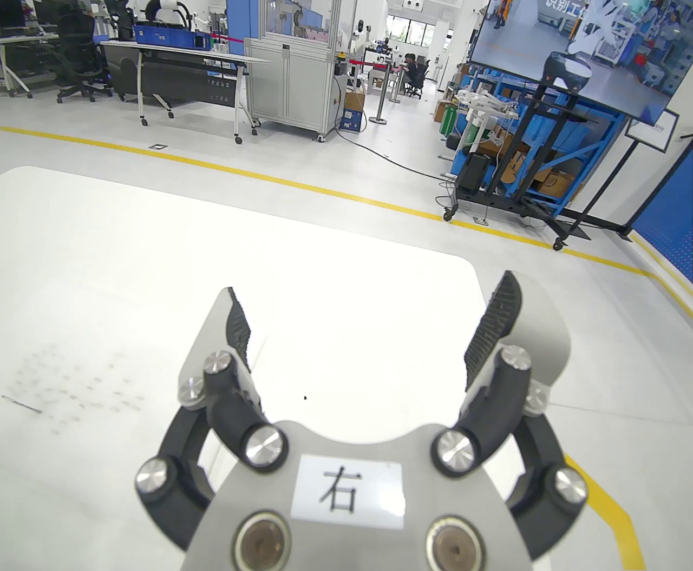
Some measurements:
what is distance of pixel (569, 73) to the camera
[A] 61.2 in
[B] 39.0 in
[A] 61.2 in

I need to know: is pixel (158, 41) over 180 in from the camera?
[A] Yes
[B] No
[B] No

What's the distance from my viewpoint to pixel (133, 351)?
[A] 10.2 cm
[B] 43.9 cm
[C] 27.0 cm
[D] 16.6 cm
[C] 27.0 cm

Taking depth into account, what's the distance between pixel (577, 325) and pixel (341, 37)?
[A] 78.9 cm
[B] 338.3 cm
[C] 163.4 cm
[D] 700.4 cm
[B] 338.3 cm

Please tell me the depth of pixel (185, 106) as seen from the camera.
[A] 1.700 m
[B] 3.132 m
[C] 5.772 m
[B] 3.132 m

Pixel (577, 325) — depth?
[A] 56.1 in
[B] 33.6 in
[A] 56.1 in

